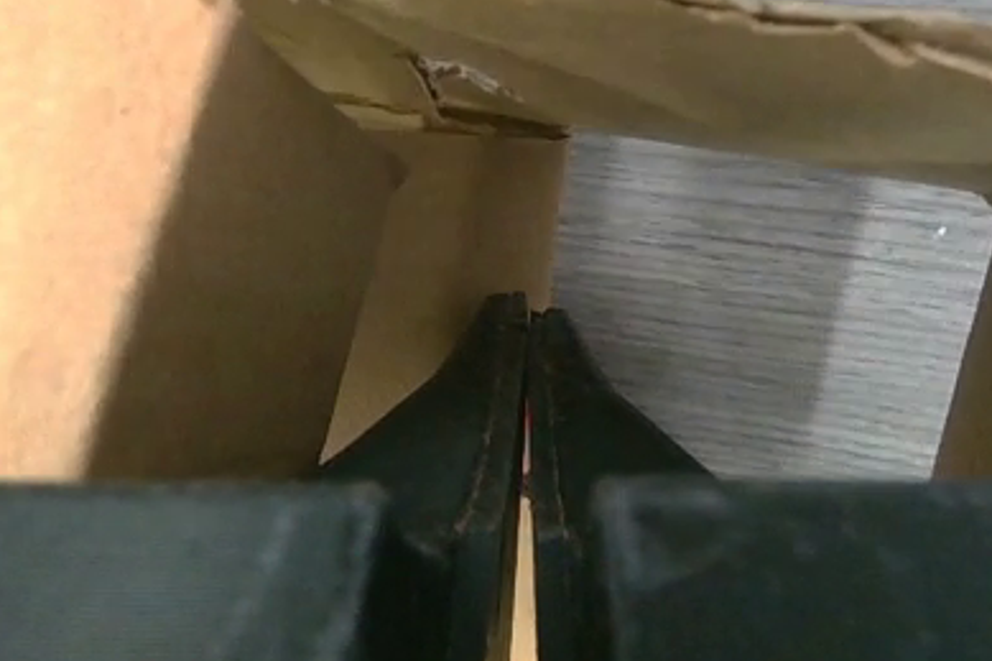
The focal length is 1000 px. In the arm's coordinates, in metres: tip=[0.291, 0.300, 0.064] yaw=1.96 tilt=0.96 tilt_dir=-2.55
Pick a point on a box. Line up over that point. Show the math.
Box: at (87, 195)
Spot straight below the gripper: (523, 328)
Error right in the image: about 0.002 m
Error up in the image: about 0.012 m
Image right, in the arm's axes = (cos(yaw), sin(yaw)) = (cos(1.96), sin(1.96)) = (-0.379, 0.925)
Image up, in the arm's axes = (-sin(yaw), cos(yaw)) = (-0.925, -0.379)
Move = error right * image right + error up * image up = 0.002 * (-0.379, 0.925) + 0.012 * (-0.925, -0.379) = (-0.012, -0.003) m
New position = tip + move = (0.291, 0.300) + (-0.012, -0.003) = (0.279, 0.297) m
Distance to move = sqrt((-0.012)^2 + (-0.003)^2) = 0.012 m
Already lined up (within 0.02 m)? 0.012 < 0.02, so yes
